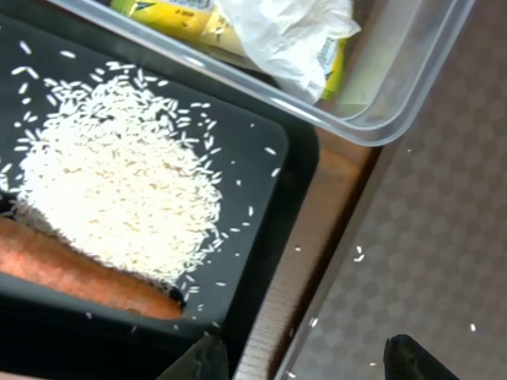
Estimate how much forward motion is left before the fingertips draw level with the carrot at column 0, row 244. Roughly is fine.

11 cm

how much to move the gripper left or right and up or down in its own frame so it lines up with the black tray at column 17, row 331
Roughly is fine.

17 cm left, then 10 cm down

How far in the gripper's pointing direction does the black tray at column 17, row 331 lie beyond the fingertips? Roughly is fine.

11 cm

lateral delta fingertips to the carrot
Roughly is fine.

16 cm left

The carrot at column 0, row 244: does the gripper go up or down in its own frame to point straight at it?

down

